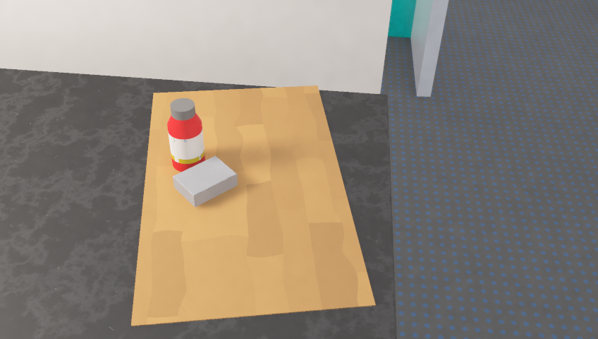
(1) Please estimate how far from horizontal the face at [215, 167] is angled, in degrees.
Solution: 0 degrees.
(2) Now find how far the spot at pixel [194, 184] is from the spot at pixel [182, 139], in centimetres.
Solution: 6cm.
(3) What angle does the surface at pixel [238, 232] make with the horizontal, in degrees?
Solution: 0 degrees.
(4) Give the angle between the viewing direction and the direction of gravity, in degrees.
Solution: 50 degrees.
